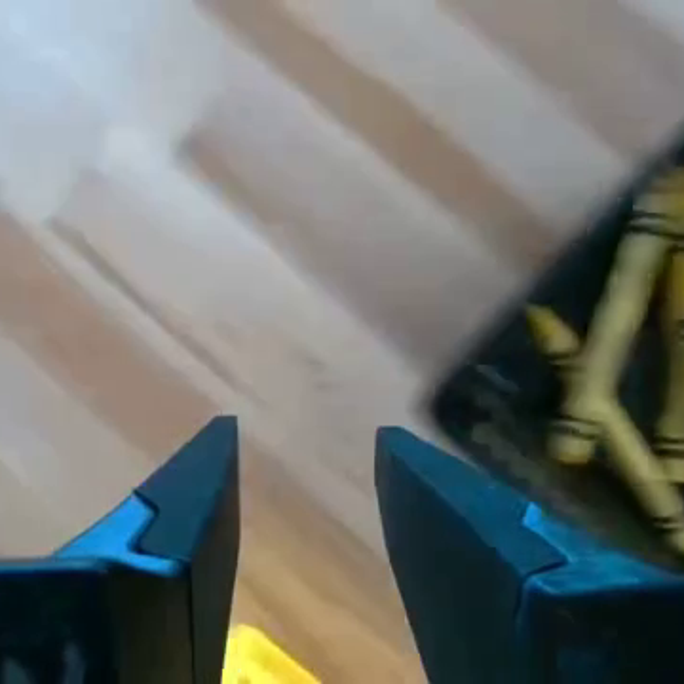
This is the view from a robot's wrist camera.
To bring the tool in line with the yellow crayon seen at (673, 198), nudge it right.
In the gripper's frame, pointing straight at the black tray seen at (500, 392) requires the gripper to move down.
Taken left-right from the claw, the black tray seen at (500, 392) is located 2.3 inches to the right.
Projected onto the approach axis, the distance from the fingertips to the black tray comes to 2.6 inches.
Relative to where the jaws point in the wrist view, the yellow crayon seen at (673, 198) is 1.3 inches up.
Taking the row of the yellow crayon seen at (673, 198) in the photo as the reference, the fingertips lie below it.
